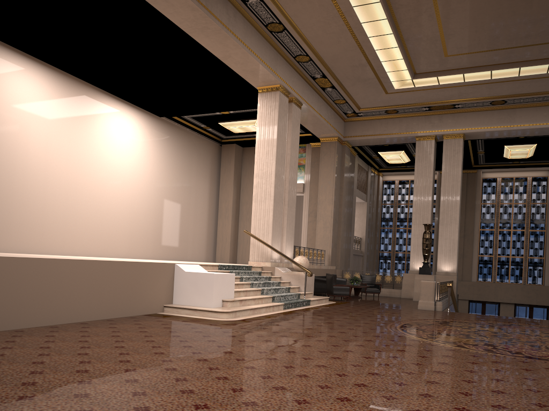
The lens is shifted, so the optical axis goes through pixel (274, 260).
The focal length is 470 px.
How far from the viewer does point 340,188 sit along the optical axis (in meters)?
19.8

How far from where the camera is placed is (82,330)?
647 cm

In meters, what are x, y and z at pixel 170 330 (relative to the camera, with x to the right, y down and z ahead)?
(-1.52, 1.04, 6.88)

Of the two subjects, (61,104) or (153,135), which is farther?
(153,135)

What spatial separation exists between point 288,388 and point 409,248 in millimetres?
22925

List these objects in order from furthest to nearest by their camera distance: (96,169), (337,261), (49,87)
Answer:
(337,261) → (96,169) → (49,87)

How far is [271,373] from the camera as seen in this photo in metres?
4.54

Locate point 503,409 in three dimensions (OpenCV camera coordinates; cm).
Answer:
(182, 119, 375)

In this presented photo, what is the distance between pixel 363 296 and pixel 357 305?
4.58 metres

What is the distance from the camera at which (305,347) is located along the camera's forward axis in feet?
20.1

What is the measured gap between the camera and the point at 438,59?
14.1 m

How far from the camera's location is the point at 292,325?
327 inches

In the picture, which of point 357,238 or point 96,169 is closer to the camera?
point 96,169

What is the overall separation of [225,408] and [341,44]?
40.5 ft

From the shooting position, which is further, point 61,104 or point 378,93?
point 378,93

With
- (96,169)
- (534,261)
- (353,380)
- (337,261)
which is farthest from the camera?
(534,261)

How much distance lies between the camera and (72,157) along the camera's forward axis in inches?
559

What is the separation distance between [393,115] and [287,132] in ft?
19.7

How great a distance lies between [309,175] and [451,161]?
228 inches

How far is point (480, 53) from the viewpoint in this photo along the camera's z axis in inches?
536

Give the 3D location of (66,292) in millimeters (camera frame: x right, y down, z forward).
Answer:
(-3103, 498, 7037)

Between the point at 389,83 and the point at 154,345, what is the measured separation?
1342cm

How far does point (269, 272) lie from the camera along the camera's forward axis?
13697 mm
